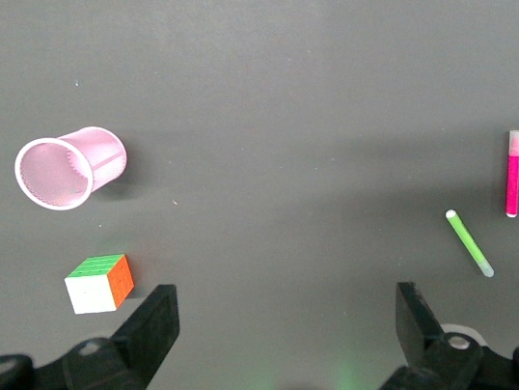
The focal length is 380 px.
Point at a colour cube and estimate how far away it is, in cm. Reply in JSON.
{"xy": [98, 283], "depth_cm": 52.2}
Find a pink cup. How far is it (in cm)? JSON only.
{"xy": [68, 173], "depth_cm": 49.4}
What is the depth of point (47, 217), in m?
0.559
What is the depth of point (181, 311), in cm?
60.9
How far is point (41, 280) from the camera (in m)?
0.589
